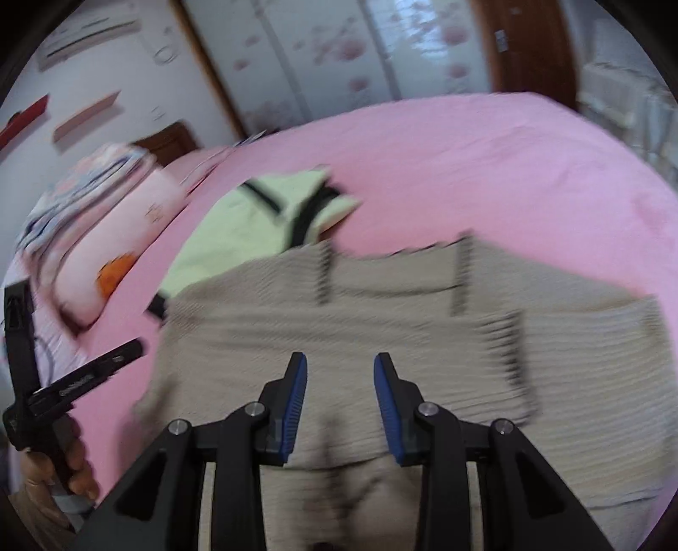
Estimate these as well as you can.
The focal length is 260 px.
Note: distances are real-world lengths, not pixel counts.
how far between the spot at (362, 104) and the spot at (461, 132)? 139.2 cm.
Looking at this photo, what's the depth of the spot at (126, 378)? 30.4 cm.
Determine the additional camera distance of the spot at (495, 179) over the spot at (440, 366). 14.5 cm.
